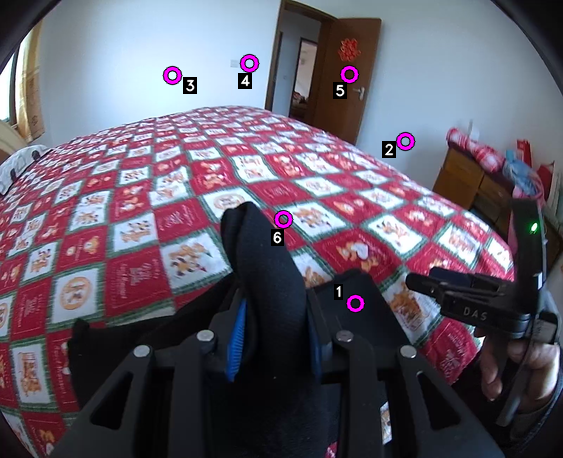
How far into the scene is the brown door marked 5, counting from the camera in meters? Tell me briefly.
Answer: It's 1.89 m away.
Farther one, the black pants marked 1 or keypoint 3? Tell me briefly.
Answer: Keypoint 3.
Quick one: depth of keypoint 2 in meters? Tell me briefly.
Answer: Around 1.77 m.
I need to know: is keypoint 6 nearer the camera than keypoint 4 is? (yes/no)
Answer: Yes.
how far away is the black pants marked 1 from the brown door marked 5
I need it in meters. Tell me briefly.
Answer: About 2.78 m, straight-line.
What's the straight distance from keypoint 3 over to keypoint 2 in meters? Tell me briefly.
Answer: Around 2.46 m.
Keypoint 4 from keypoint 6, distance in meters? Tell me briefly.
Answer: Straight line: 2.41 m.
